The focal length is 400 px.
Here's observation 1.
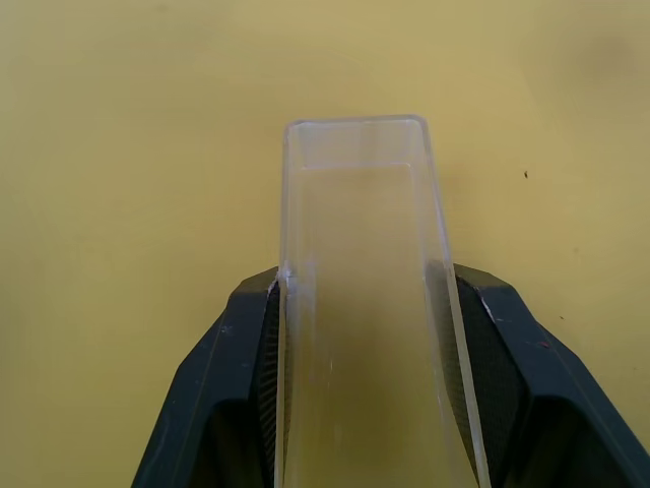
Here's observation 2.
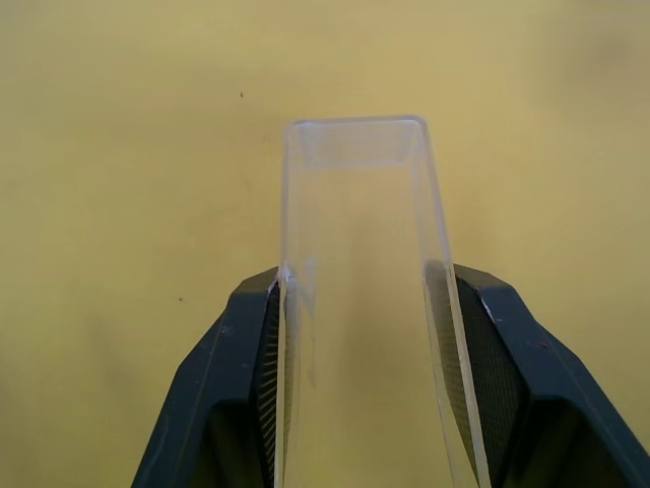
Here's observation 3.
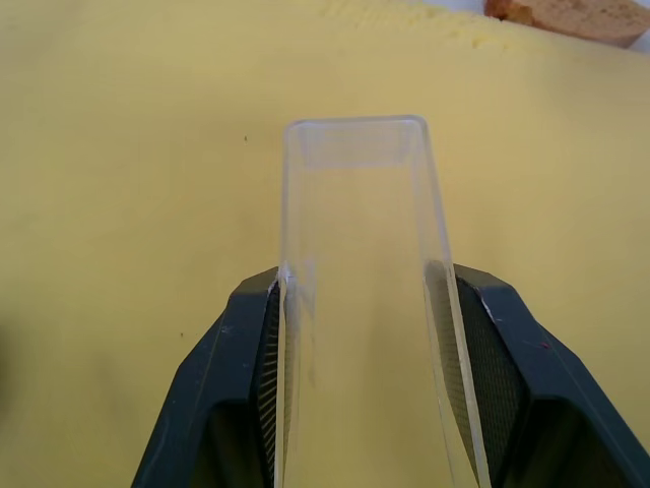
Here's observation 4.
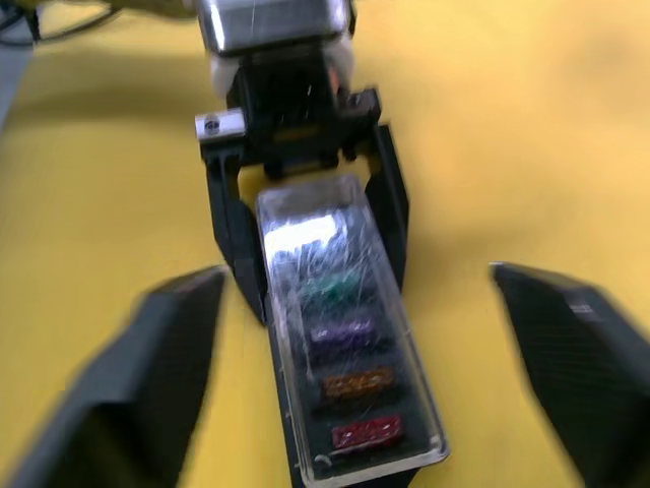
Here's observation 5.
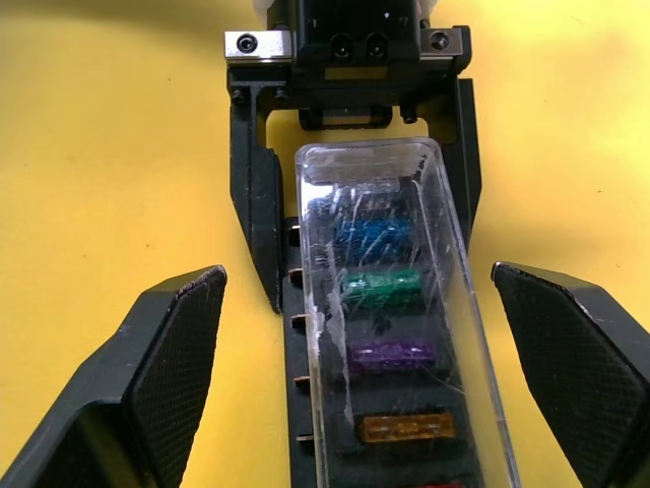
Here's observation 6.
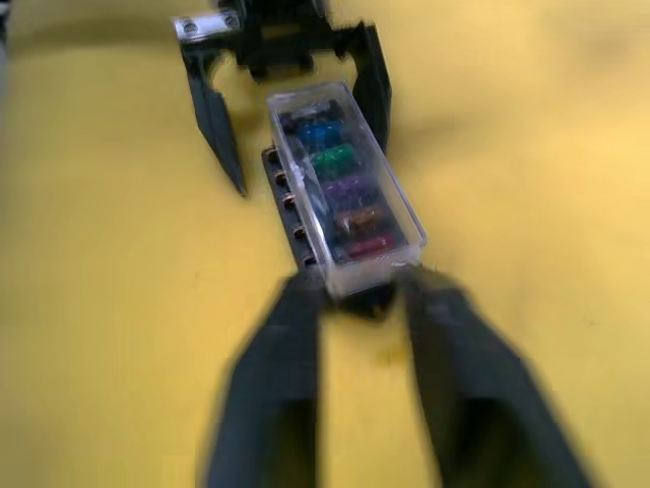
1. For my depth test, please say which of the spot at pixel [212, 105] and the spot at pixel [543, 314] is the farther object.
The spot at pixel [212, 105].
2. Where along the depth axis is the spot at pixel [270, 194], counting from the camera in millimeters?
212 mm.
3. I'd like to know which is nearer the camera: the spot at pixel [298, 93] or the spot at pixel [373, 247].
The spot at pixel [373, 247].
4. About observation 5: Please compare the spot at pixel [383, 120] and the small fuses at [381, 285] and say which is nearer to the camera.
The small fuses at [381, 285].
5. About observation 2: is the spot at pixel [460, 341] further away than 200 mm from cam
No.
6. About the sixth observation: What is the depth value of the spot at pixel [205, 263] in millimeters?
193 mm.
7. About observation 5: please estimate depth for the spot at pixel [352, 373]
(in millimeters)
115 mm.
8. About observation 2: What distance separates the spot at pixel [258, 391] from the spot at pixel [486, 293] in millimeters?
44 mm.
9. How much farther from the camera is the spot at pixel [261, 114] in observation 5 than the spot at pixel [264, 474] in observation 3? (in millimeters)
68 mm.
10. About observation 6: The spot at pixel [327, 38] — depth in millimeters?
203 mm.
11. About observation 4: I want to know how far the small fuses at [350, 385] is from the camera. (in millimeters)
117 mm.
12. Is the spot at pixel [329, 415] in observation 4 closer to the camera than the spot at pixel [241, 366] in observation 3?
No.
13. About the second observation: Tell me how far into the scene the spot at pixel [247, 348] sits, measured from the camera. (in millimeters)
65 mm.
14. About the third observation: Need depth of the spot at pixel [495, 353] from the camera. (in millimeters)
67 mm.
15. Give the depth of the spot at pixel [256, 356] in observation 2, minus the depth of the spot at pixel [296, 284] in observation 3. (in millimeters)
-28 mm.
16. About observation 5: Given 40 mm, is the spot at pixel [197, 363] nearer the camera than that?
No.
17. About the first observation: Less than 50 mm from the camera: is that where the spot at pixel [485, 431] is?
No.
